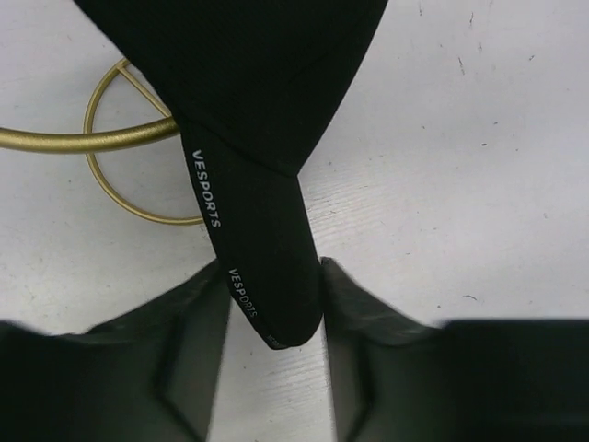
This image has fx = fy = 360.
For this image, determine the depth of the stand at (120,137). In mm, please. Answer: 93 mm
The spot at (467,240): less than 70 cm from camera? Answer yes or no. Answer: Yes
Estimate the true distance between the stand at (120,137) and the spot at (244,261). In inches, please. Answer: 2 in
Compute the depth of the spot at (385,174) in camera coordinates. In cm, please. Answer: 28 cm
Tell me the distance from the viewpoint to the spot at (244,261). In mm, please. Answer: 103 mm
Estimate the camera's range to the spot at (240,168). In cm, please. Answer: 9 cm
